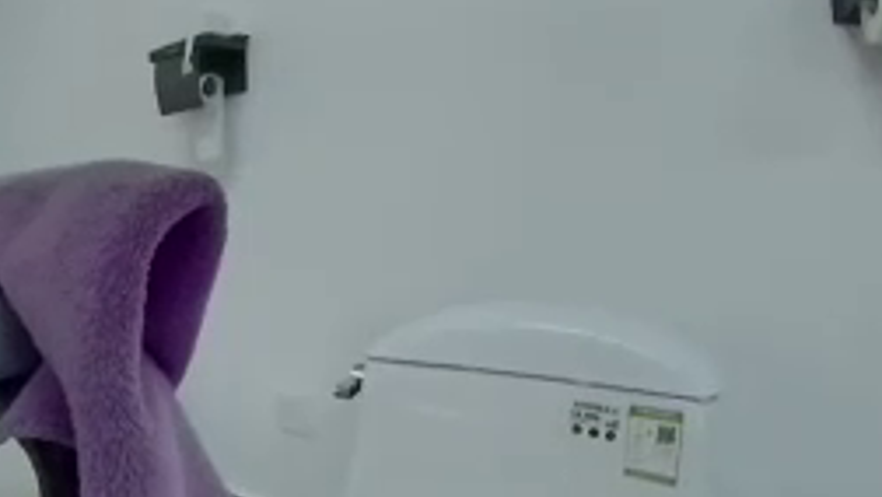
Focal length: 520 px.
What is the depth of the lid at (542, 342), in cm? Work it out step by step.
True size ~ 30.8 cm
Edge pixels: (404, 325), (713, 364)
Size in the image = sqrt((713 - 404)**2 + (364 - 325)**2) = 311 px
Depth = focal length * true size / size in the image = 520 * 30.8 / 311 = 51.5 cm
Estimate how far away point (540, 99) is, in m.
0.698
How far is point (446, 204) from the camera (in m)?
0.805
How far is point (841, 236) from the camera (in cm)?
54.4
